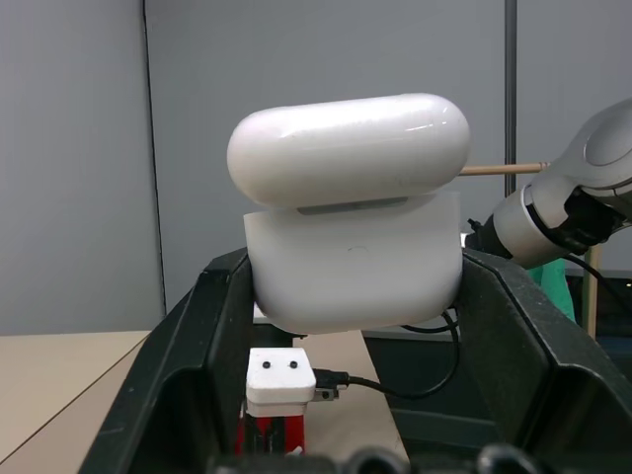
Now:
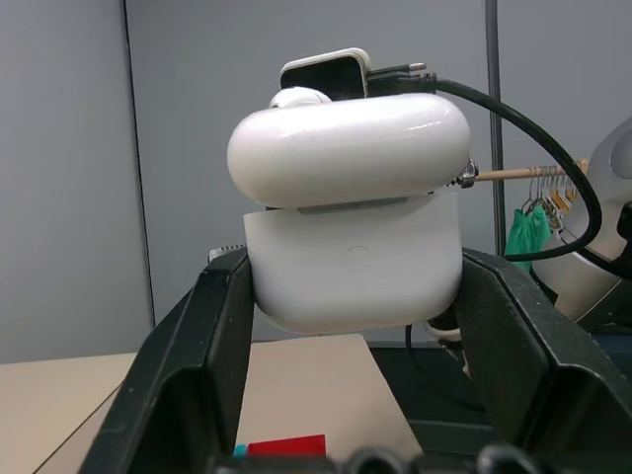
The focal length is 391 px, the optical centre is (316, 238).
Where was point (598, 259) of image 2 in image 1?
moved
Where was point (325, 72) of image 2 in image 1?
moved
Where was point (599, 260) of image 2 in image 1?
moved
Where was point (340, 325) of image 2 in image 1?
on the gripper
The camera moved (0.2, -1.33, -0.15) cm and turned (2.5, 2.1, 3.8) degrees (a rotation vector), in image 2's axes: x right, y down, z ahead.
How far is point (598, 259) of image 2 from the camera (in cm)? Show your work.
Match in image 1: it moved, so can't triangulate
Depth by eye ≈ 26.3 cm
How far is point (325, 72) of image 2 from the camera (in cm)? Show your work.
Match in image 1: it moved, so can't triangulate
Depth by eye ≈ 19.2 cm
